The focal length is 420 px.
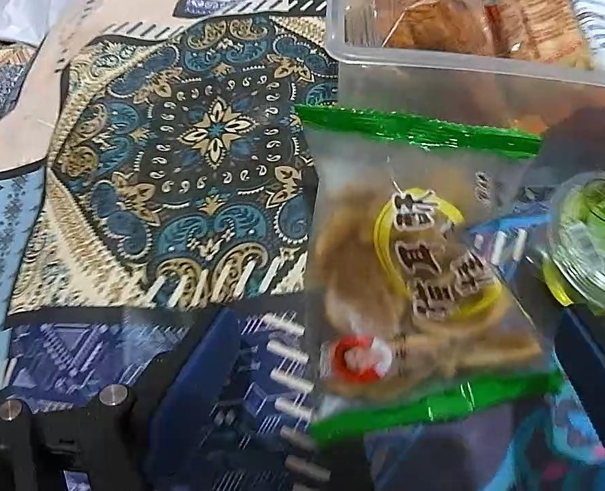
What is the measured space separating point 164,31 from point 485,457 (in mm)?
284

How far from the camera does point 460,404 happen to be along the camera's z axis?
0.385 feet

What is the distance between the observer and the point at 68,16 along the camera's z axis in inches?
11.87

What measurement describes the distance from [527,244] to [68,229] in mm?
205

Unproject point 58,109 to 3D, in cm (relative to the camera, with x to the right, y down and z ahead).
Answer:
(-16.0, -7.7, 22.5)

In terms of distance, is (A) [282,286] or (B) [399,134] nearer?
(B) [399,134]

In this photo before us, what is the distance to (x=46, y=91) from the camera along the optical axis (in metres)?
0.245

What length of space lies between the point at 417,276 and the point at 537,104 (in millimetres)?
75

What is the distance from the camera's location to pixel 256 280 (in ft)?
0.516

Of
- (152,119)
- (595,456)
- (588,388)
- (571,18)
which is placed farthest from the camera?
(152,119)

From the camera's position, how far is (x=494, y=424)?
0.122 meters

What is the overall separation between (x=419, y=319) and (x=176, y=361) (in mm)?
66

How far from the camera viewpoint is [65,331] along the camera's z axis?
15.2 centimetres

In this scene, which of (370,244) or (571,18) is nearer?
(370,244)

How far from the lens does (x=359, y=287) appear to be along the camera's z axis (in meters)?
0.118

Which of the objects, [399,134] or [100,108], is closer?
[399,134]

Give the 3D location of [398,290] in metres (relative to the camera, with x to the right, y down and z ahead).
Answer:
(0.026, 0.013, 0.113)

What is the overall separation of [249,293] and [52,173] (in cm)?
14.4

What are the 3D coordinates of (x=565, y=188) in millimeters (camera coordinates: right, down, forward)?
(94, -19, 129)

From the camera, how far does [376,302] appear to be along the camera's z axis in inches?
4.56

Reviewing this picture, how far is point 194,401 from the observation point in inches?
3.58

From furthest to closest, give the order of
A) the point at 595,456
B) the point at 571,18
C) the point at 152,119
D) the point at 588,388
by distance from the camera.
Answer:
the point at 152,119
the point at 571,18
the point at 595,456
the point at 588,388
